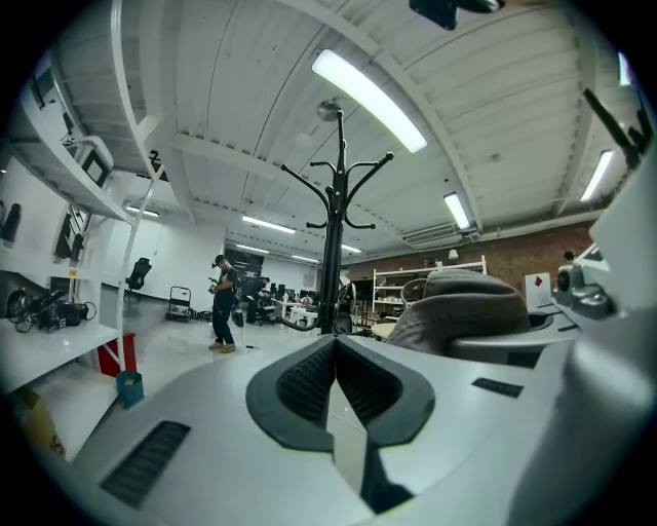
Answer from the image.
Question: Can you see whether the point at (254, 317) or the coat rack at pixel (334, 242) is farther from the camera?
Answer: the point at (254, 317)

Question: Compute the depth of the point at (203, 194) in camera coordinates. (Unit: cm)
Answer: around 269.7 cm

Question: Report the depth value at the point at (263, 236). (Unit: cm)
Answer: around 464.8 cm

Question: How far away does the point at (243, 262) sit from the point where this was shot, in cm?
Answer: around 469.4 cm

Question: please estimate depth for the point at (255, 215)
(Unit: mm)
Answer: around 3598 mm

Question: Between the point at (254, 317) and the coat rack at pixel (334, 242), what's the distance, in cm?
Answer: around 476.7 cm

